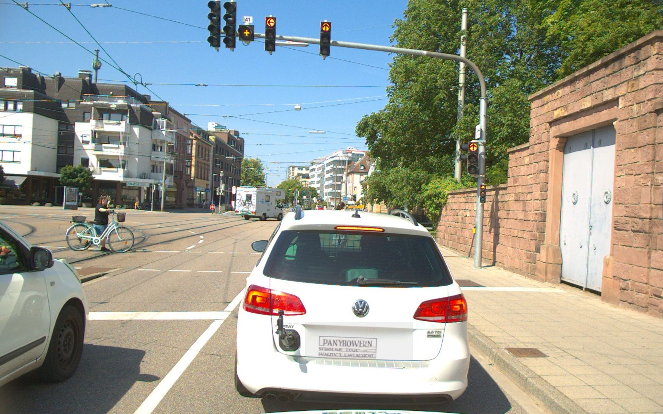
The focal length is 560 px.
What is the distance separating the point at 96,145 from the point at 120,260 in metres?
60.8

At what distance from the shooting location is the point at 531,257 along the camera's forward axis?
1241 centimetres

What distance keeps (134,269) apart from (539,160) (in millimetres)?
9206

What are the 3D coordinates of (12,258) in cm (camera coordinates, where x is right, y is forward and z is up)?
(-243, 417, -39)

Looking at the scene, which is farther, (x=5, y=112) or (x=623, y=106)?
(x=5, y=112)

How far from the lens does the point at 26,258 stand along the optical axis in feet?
13.6

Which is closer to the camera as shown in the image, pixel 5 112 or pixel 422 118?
pixel 422 118

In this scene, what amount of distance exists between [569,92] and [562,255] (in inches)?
123

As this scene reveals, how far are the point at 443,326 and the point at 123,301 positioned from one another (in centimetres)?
629

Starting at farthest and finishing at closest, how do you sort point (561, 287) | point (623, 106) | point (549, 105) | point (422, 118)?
point (422, 118), point (549, 105), point (561, 287), point (623, 106)

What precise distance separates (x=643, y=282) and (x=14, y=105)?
230 feet

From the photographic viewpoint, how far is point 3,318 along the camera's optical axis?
3648mm

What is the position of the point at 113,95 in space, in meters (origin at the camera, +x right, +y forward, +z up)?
(-29.17, 72.80, 13.51)

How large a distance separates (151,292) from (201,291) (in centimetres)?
80

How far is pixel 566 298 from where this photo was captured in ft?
30.1

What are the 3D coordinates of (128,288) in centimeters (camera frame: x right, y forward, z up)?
(-356, 951, -138)

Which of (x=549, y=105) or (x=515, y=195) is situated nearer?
(x=549, y=105)

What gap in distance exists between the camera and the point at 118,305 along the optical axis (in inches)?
321

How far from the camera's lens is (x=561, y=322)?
23.5ft

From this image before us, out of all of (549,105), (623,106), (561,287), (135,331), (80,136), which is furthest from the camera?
(80,136)

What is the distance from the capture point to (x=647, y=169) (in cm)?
816

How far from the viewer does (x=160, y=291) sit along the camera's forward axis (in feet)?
30.5

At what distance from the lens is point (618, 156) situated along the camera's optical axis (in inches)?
356
